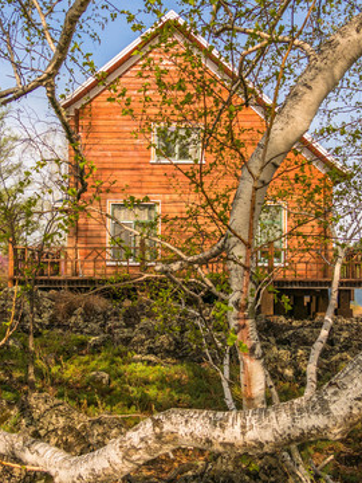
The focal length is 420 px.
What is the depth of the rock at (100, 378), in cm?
681.1
